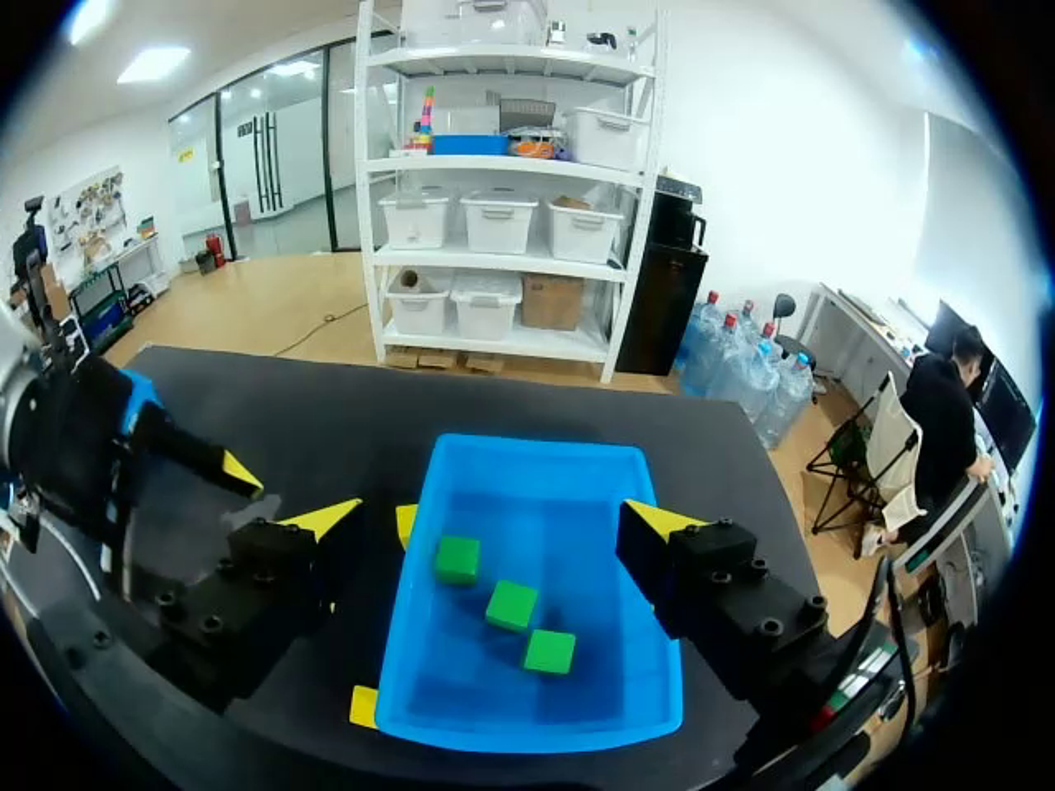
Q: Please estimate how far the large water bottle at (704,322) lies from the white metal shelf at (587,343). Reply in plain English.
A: It comes to 60.4cm.
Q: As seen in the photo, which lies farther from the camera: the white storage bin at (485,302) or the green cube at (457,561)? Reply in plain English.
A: It would be the white storage bin.
